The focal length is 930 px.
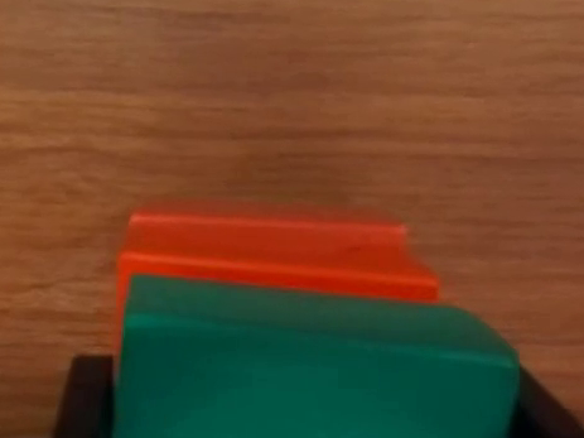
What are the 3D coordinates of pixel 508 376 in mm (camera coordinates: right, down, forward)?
(34, 25, 152)

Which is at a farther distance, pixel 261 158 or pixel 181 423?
pixel 261 158

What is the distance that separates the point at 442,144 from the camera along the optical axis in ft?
0.93

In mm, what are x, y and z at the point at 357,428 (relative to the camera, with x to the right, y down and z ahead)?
(11, 35, 155)

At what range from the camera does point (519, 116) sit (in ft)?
0.93

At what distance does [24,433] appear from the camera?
0.29 m

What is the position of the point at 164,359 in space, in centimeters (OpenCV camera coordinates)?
(-2.1, 2.3, 15.1)

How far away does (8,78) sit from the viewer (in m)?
0.27

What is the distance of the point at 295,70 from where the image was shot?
275 millimetres

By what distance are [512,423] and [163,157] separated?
0.15 meters

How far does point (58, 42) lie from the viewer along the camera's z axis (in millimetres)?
267

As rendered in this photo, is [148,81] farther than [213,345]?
Yes

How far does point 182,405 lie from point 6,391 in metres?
0.15

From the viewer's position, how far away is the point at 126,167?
0.28 m

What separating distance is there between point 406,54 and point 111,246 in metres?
0.10

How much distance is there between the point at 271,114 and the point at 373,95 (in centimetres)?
3.0

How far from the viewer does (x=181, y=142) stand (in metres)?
0.28

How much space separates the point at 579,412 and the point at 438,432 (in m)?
0.16

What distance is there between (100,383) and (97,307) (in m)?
0.14

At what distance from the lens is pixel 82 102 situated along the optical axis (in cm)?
27.1
